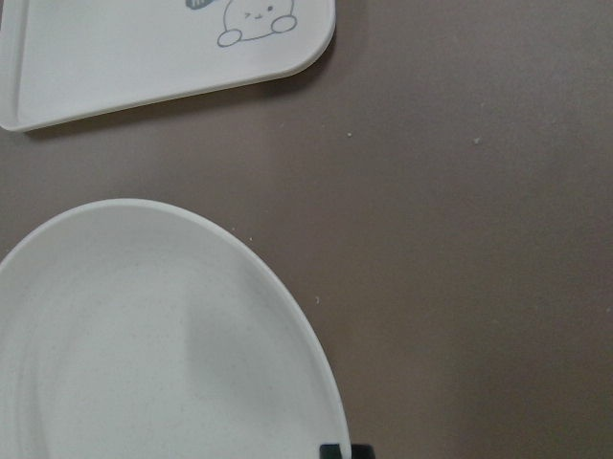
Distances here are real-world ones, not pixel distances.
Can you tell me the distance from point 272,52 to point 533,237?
0.195 metres

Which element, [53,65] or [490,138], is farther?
[53,65]

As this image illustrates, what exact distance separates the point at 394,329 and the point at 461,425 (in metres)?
0.056

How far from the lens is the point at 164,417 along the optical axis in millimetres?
189

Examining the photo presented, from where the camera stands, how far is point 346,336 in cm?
24.8

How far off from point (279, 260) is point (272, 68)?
0.412ft

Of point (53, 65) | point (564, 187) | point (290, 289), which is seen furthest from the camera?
point (53, 65)

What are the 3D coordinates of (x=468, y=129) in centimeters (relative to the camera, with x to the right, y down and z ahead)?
(8.7, -5.4, 24.0)

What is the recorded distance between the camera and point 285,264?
0.268 metres

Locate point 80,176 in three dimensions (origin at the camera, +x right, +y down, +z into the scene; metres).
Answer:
(-0.176, -0.040, 0.343)

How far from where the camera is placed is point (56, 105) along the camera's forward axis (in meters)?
0.362

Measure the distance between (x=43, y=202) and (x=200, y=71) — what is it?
0.554ft

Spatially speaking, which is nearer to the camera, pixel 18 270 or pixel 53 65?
pixel 18 270

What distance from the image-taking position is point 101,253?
0.192m

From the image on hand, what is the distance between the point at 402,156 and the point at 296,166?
66 mm

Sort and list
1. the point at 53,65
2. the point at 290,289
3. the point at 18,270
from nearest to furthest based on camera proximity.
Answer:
the point at 18,270
the point at 290,289
the point at 53,65

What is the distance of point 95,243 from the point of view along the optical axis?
0.626ft

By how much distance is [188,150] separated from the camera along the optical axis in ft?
1.011

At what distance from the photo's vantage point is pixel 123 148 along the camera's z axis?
33.1 cm

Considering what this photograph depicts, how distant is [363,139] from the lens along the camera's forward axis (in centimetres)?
26.2

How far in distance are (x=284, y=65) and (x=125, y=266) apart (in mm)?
163

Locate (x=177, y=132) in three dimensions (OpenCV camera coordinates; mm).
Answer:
(-92, -68, 314)
